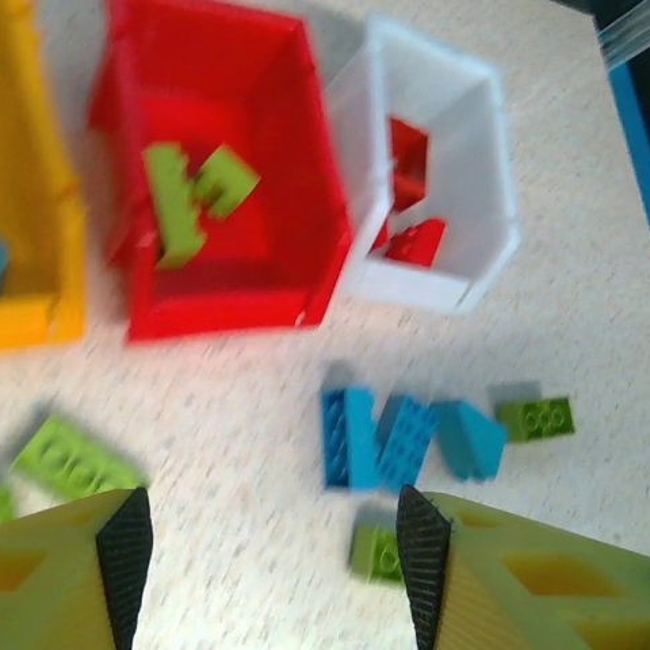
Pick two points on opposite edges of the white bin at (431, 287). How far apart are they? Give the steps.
True size ~ 19.0 cm
Edge pixels: (412, 30), (433, 309)
Apparent size = sqrt((433 - 412)**2 + (309 - 30)**2) = 280 px
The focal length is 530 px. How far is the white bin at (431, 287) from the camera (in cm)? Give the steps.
Depth = focal length * true size / apparent size = 530 * 19.0 / 280 = 36.0 cm
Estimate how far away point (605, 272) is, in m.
0.53
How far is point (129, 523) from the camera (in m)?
0.08
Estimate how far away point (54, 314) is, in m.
0.24
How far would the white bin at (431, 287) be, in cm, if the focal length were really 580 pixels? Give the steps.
Depth = focal length * true size / apparent size = 580 * 19.0 / 280 = 39.4 cm
